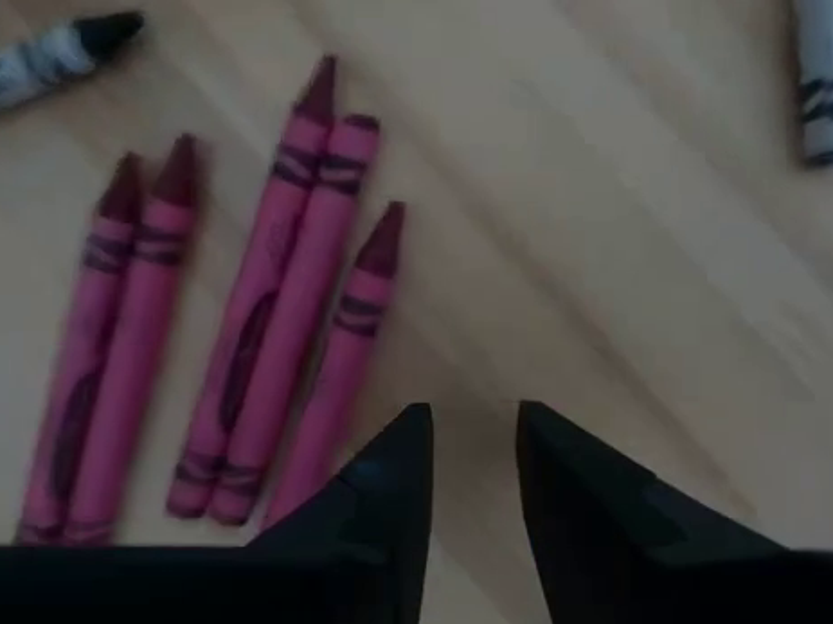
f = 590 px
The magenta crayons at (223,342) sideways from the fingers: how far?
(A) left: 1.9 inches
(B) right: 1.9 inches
A
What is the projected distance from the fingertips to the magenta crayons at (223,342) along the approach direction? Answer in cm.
0.6 centimeters.
